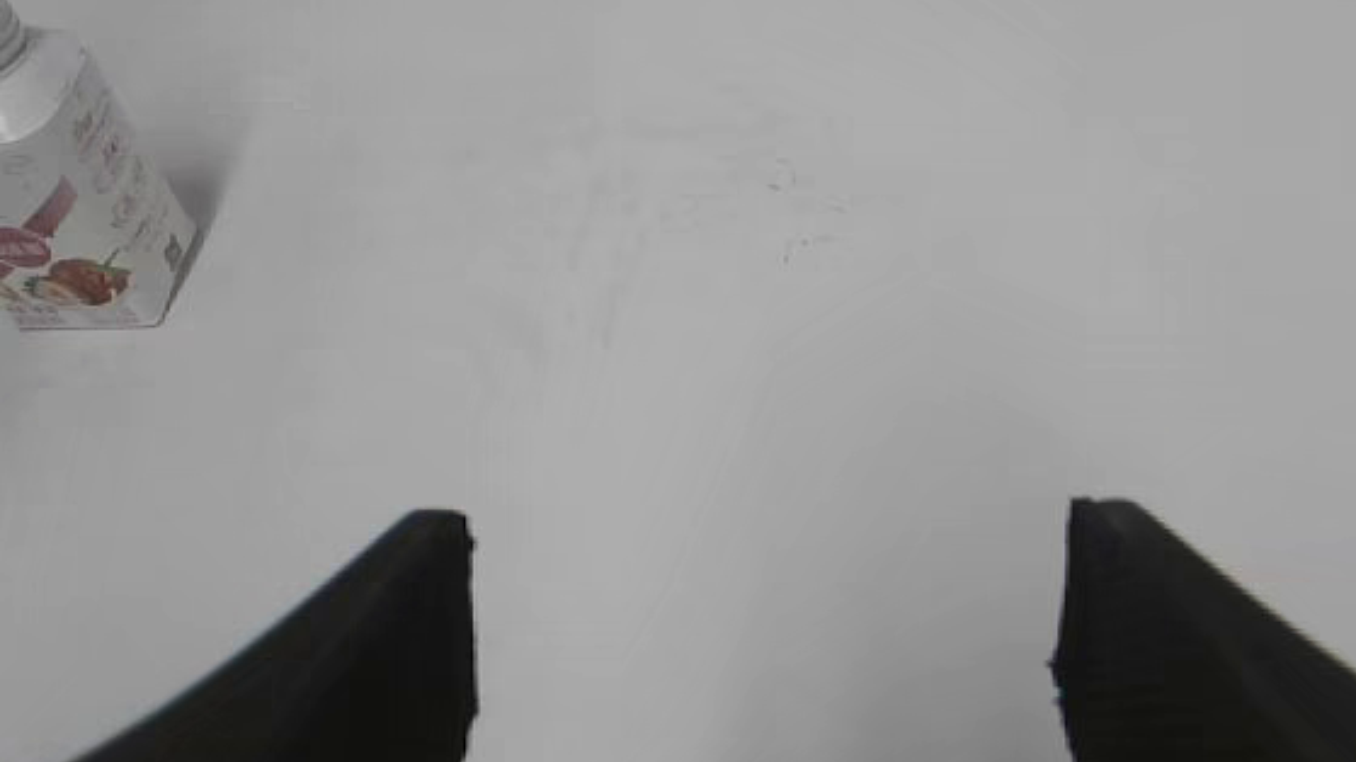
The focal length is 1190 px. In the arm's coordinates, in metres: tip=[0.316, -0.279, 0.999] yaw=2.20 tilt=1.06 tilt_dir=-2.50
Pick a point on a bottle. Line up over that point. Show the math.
Bottle: pixel (93, 224)
Where the gripper would land: below the image
Error right in the image ~ -0.231 m
Error up in the image ~ 0.231 m
Image right, in the arm's axes = (cos(yaw), sin(yaw)) = (cos(2.20), sin(2.20)) = (-0.589, 0.808)
Image up, in the arm's axes = (-sin(yaw), cos(yaw)) = (-0.808, -0.589)
Move = error right * image right + error up * image up = -0.231 * (-0.589, 0.808) + 0.231 * (-0.808, -0.589) = (-0.051, -0.323) m
New position = tip + move = (0.316, -0.279) + (-0.051, -0.323) = (0.265, -0.602) m
Distance to move = sqrt((-0.051)**2 + (-0.323)**2) = 0.327 m
Lined up to begin with (within 0.02 m)? 0.327 >= 0.02, so no
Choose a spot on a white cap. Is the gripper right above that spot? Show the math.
White cap: pixel (13, 37)
Where the gripper would land: below the image
Error right in the image ~ -0.235 m
Error up in the image ~ 0.255 m
Image right, in the arm's axes = (cos(yaw), sin(yaw)) = (cos(2.20), sin(2.20)) = (-0.589, 0.808)
Image up, in the arm's axes = (-sin(yaw), cos(yaw)) = (-0.808, -0.589)
Move = error right * image right + error up * image up = -0.235 * (-0.589, 0.808) + 0.255 * (-0.808, -0.589) = (-0.068, -0.340) m
New position = tip + move = (0.316, -0.279) + (-0.068, -0.340) = (0.248, -0.619) m
Distance to move = sqrt((-0.068)**2 + (-0.340)**2) = 0.347 m
Lined up (within 0.02 m)? 0.347 >= 0.02, so no
